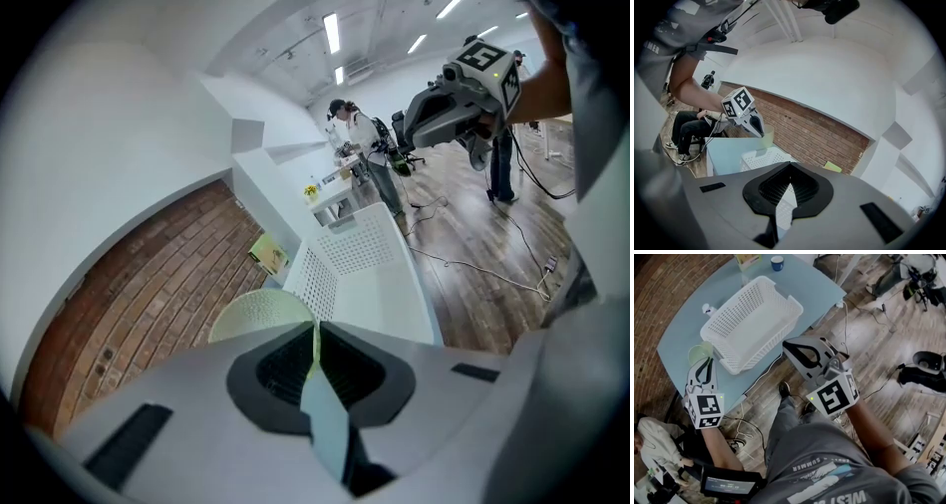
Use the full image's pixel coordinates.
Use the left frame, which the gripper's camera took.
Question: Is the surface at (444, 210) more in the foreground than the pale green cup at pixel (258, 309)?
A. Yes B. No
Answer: B

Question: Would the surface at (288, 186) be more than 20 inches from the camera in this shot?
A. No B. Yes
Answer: B

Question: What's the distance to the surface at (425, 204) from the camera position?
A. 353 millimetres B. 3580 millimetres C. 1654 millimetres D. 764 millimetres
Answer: C

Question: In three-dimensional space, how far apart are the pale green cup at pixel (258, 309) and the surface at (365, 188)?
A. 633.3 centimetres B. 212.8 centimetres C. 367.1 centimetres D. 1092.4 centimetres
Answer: C

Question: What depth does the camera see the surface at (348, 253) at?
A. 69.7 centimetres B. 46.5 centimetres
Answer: B

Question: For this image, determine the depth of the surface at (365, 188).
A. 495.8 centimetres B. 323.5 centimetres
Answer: B

